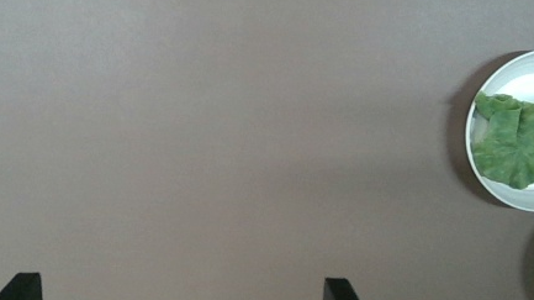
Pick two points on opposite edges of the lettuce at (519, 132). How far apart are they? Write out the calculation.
Actual size ≈ 10.8 cm
Edges: (514, 188), (523, 101)
Size in the image = √((523 - 514)² + (188 - 101)²) = 87 px
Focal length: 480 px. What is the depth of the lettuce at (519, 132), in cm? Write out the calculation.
Depth = focal length × actual size / size in the image = 480 × 10.8 / 87 = 59.6 cm
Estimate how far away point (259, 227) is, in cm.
61.5
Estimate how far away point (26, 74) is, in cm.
59.6
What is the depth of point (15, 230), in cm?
62.1
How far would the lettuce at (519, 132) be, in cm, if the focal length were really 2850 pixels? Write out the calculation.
Depth = focal length × actual size / size in the image = 2850 × 10.8 / 87 = 353.8 cm
